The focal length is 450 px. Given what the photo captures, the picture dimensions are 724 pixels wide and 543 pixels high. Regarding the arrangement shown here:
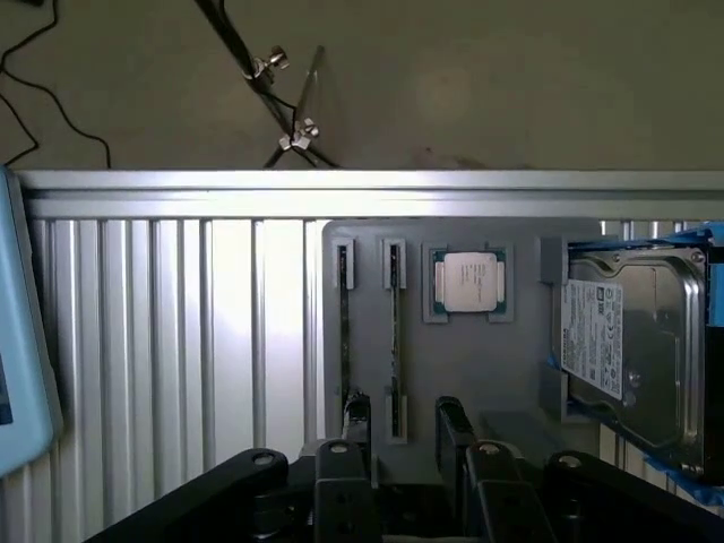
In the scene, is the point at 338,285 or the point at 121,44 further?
the point at 121,44

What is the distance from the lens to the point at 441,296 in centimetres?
31.5

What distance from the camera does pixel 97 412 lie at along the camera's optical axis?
339mm

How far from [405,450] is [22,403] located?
0.268m

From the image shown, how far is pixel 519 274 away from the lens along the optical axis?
326 millimetres

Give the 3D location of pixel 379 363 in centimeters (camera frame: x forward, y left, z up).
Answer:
(32.8, -1.3, -6.4)

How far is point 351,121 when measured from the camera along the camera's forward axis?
115.8 cm

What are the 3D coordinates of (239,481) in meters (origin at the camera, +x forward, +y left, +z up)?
(0.090, 0.025, -0.042)

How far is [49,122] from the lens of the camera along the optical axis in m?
1.155

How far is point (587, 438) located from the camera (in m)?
0.332

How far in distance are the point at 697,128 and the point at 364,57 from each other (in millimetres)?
895

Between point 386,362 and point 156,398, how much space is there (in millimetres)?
178

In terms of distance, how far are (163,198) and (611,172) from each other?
0.338 meters

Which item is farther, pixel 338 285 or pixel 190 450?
pixel 190 450

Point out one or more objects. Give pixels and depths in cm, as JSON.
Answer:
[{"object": "grey tray", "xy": [520, 373], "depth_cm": 32.9}, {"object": "silver processor chip", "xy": [468, 281], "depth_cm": 31.3}, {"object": "upright hard drive", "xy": [628, 338], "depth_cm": 22.6}]

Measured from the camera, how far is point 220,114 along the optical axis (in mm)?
1159

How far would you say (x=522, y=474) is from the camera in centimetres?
9.5

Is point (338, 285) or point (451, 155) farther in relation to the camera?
point (451, 155)
